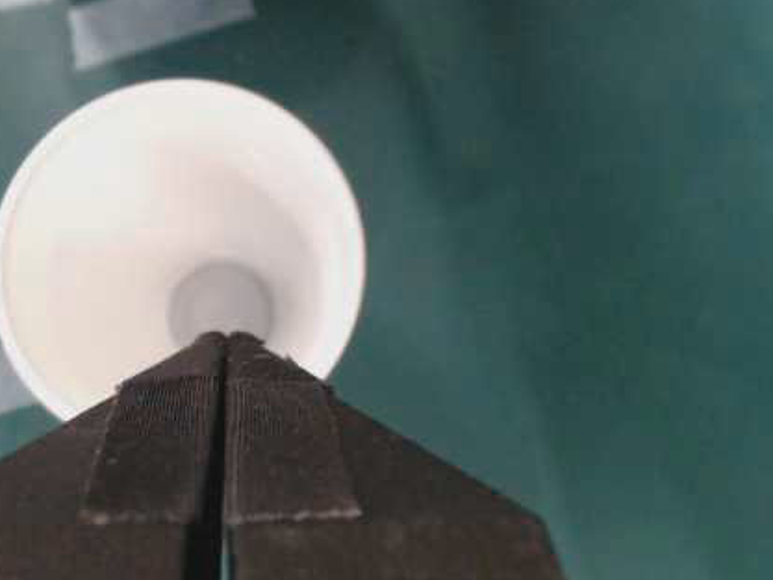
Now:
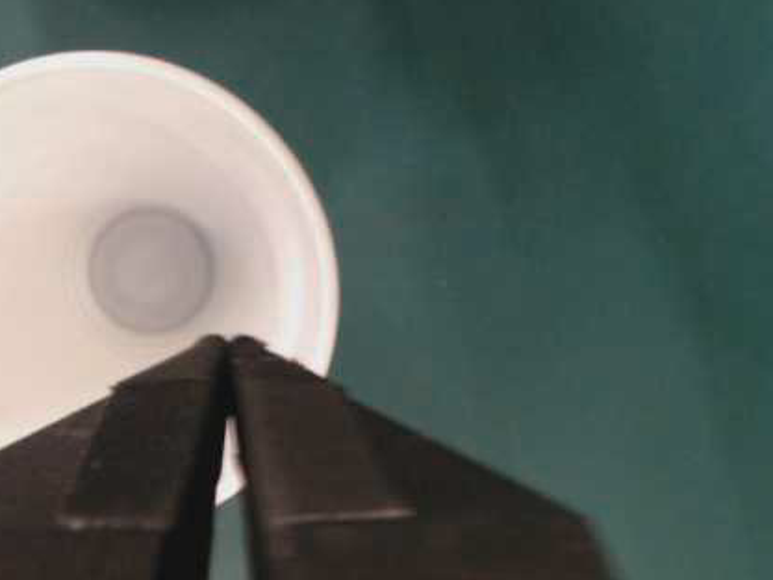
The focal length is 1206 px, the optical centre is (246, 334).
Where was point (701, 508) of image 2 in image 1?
[724, 517]
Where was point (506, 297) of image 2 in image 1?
[530, 331]
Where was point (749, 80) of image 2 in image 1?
[722, 147]
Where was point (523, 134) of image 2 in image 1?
[534, 196]
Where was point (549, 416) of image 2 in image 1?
[576, 434]
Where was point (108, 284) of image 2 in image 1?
[189, 326]
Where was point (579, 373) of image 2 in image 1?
[599, 395]
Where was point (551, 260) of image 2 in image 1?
[566, 298]
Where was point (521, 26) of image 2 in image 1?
[526, 111]
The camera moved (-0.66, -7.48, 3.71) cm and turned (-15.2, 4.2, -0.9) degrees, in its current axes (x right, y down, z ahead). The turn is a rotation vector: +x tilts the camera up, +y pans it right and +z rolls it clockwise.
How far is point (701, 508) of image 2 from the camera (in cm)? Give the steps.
Match in image 1: (724, 517)
Lens distortion: small
Corrected for the turn = (724, 517) rotated by (15.2, -4.2, 0.9) degrees = (621, 201)
Parallax in y = 201 - 508 = -307 px
Pixels from centre = 201 - 334 = -133 px
Depth = (focal length * move down - pixels from centre * move ahead) / parallax = (1206 * (-7.48) - (-133) * 3.71) / (-307) = (-9020.88 - (-493.43)) / (-307) = -8527.45 / (-307) = 27.8 cm
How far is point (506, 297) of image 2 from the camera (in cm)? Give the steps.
Match in image 1: (530, 331)
Lens distortion: small
Corrected for the turn = (530, 331) rotated by (15.2, -4.2, 0.9) degrees = (449, 9)
Parallax in y = 9 - 297 = -288 px
Pixels from centre = 9 - 334 = -325 px
Depth = (focal length * move down - pixels from centre * move ahead) / parallax = (1206 * (-7.48) - (-325) * 3.71) / (-288) = (-9020.88 - (-1205.75)) / (-288) = -7815.13 / (-288) = 27.1 cm
